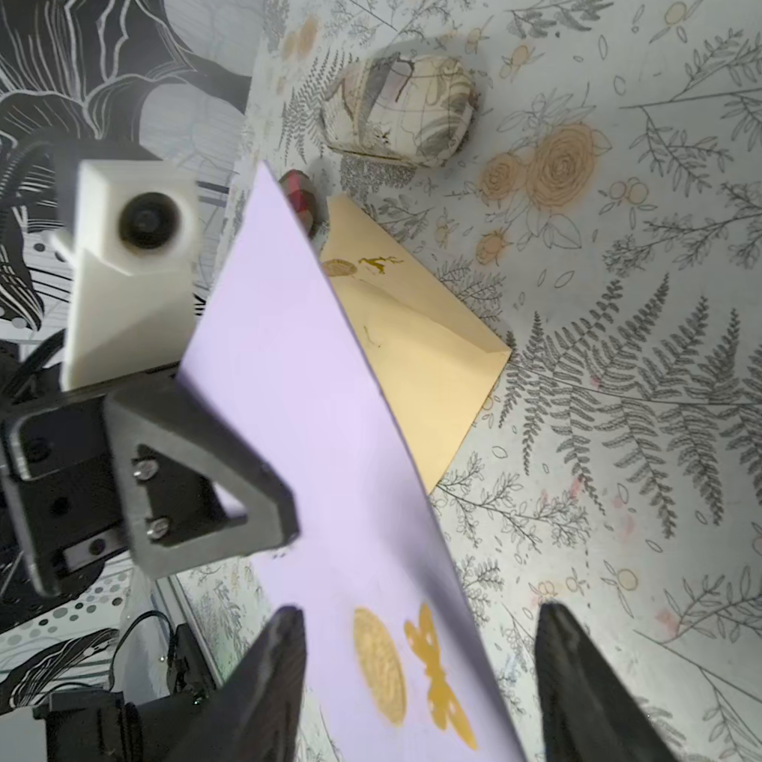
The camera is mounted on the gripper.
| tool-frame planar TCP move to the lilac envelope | left: 41mm / up: 22mm |
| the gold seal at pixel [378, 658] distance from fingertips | 48mm |
